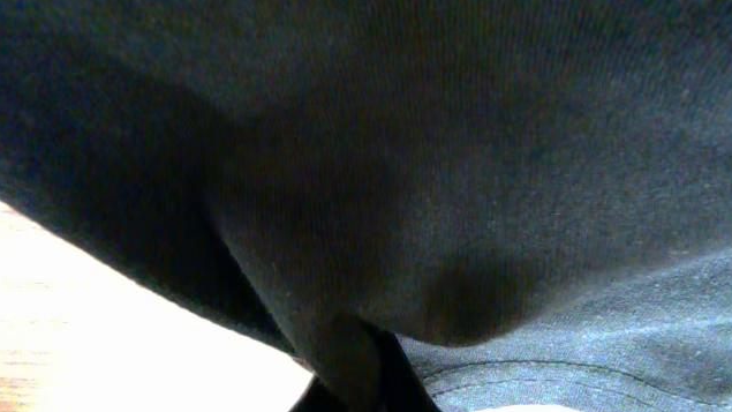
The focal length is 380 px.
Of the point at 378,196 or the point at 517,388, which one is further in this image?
the point at 517,388

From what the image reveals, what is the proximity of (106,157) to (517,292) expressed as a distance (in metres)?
0.090

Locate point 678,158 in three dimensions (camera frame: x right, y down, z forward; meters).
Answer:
(0.060, -0.009, 0.071)

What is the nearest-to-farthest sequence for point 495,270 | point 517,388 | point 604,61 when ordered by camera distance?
point 604,61
point 495,270
point 517,388

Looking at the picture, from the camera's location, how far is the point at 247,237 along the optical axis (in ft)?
0.264

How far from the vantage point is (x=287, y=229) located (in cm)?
7.8

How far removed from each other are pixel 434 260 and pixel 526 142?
0.104ft

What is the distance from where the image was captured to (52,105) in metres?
0.064

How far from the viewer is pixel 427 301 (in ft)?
0.289

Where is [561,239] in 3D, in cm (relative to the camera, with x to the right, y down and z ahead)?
(4.2, 0.7, 7.9)

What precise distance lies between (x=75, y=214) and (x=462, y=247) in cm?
7.9

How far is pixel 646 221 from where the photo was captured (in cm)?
7.7

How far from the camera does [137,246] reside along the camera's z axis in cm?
7.8

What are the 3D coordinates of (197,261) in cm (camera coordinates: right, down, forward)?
(-3.8, 1.2, 8.4)

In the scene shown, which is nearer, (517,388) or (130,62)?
(130,62)

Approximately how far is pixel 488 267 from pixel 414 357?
41 mm

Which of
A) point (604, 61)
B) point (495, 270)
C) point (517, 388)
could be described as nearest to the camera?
point (604, 61)

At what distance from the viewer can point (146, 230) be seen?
7.8 centimetres

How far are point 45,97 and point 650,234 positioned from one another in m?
0.118

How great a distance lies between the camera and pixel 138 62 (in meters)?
0.067

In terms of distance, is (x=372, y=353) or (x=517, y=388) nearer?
(x=372, y=353)

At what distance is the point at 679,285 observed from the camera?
0.094m

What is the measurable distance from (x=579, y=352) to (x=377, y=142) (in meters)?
0.094
